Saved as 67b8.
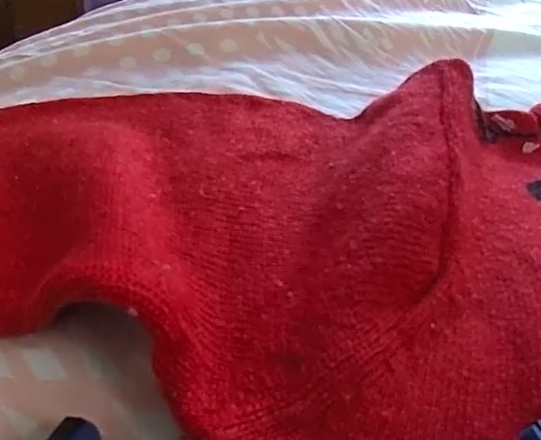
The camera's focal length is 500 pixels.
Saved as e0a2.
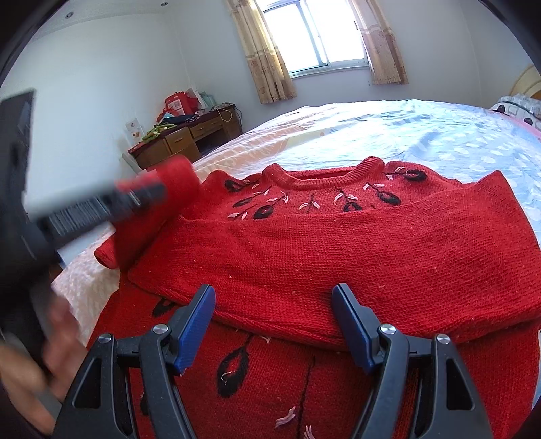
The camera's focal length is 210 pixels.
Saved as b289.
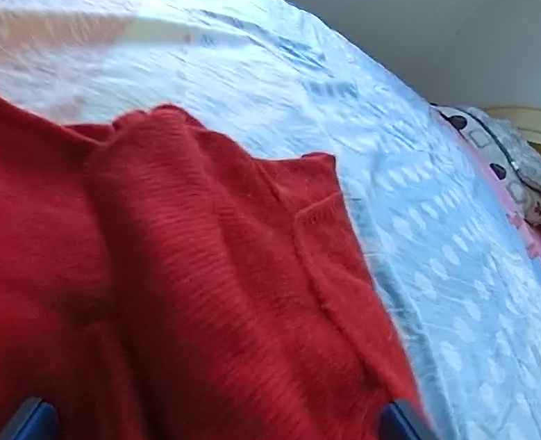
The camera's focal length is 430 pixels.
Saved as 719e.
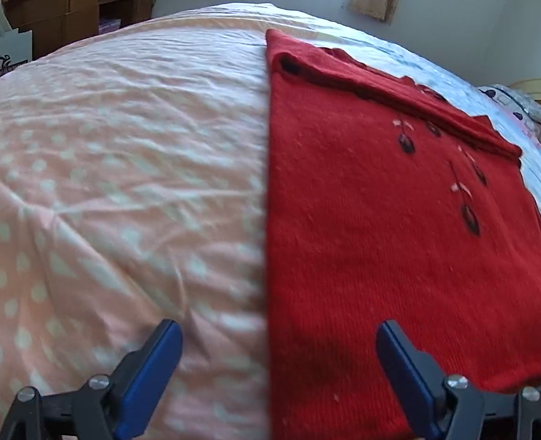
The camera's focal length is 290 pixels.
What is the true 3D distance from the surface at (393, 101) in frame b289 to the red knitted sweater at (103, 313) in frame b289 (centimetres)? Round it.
96

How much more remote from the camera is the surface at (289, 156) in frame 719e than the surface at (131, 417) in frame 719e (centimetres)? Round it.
13

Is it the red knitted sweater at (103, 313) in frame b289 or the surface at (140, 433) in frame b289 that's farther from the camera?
red knitted sweater at (103, 313) in frame b289

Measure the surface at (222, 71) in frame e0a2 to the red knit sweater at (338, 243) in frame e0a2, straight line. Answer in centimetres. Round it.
261

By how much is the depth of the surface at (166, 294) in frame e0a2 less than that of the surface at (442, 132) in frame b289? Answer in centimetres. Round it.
104

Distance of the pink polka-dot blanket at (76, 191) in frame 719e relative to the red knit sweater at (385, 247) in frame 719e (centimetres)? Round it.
18

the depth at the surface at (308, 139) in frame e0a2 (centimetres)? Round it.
43

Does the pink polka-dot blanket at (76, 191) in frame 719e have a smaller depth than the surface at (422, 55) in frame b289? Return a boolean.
true

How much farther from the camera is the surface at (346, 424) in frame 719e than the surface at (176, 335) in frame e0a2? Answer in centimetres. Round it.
2

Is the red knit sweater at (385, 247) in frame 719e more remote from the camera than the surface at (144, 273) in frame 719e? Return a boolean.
true

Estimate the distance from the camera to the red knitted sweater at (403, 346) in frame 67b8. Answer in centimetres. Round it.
12

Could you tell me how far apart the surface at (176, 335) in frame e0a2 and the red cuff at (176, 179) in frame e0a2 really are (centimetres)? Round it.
17

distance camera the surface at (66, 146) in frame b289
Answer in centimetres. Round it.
18

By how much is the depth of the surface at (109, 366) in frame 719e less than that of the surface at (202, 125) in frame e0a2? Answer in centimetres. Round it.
164

